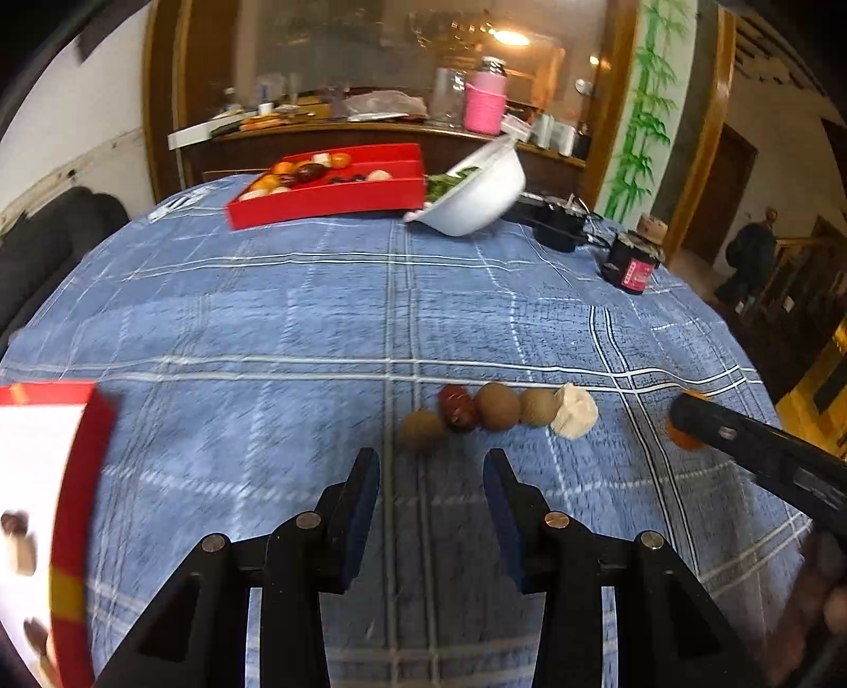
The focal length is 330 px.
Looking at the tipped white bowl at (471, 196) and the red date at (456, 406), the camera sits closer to the red date.
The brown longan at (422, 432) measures 0.02 m across.
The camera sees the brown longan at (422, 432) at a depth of 0.15 m.
